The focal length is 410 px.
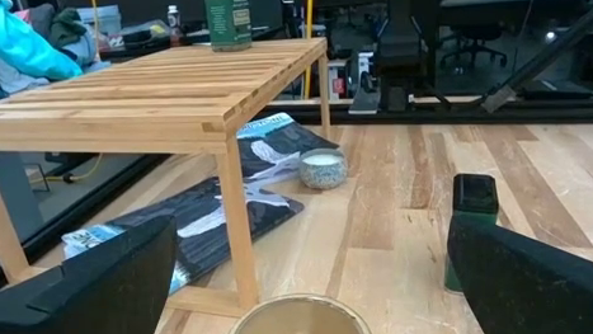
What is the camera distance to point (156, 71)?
1.465 feet

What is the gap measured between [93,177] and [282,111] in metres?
1.994

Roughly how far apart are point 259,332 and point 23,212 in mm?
1655

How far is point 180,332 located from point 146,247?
0.893 feet

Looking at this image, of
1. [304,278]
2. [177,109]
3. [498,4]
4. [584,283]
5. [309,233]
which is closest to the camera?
[584,283]

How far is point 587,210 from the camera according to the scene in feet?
1.443

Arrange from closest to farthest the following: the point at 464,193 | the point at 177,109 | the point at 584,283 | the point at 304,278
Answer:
the point at 584,283, the point at 177,109, the point at 464,193, the point at 304,278

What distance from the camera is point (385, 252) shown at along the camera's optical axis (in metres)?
0.398

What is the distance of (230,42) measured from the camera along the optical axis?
1.708 ft

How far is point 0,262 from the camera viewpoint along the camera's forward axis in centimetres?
37.2

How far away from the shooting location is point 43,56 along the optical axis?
1140 mm

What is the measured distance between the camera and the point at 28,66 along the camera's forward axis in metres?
1.117

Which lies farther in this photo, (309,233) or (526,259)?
(309,233)

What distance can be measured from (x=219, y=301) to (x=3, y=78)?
3.621 feet

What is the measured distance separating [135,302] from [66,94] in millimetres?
361

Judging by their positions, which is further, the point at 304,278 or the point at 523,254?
the point at 304,278

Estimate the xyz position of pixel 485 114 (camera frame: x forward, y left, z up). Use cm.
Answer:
(69.0, -31.1, 8.6)

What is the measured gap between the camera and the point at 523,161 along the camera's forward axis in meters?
0.556

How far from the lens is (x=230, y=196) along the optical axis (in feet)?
0.937

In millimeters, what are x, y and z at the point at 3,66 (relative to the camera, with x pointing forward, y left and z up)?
(1082, 811, 277)

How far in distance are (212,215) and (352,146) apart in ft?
0.939

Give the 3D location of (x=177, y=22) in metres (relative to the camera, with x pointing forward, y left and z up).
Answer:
(2.327, 0.691, 0.836)

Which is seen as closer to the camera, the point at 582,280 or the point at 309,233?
the point at 582,280
